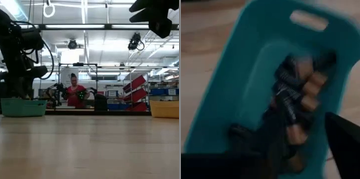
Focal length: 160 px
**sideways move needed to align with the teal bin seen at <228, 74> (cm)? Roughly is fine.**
Left by 6 cm.

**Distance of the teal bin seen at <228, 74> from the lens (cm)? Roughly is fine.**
14 cm.

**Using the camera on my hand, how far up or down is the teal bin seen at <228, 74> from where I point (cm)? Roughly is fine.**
Up by 2 cm.

